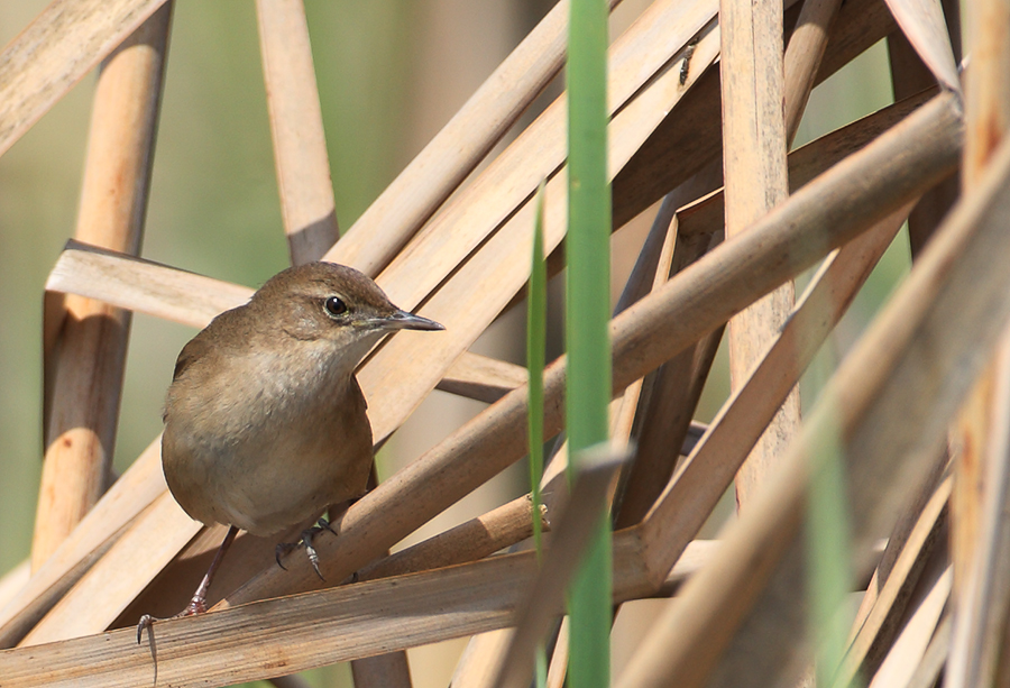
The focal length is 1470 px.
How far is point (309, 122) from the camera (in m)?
0.401
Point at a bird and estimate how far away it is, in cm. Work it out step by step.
Pixel: (275, 406)
Opposite edges: (137, 635), (349, 268)
Span in the image = √((349 - 137)² + (635 - 268)²) = 424 px
Physical span ≈ 10.7 cm
Depth = focal length × physical span / span in the image = 1470 × 10.7 / 424 = 37.1 cm
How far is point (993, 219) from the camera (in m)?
0.218
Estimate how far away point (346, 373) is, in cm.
37.2
